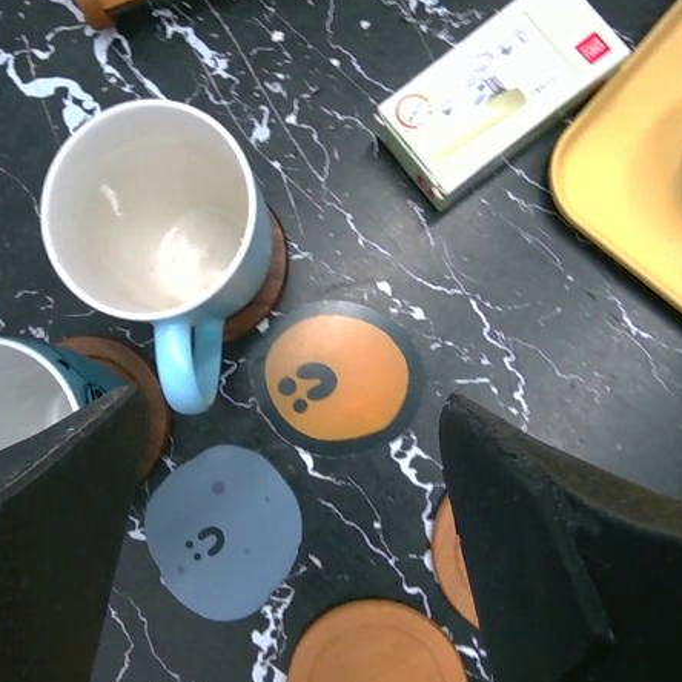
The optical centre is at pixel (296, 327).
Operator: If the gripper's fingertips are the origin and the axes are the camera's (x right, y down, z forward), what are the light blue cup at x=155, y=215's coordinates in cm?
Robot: [-6.7, -7.4, 14.8]
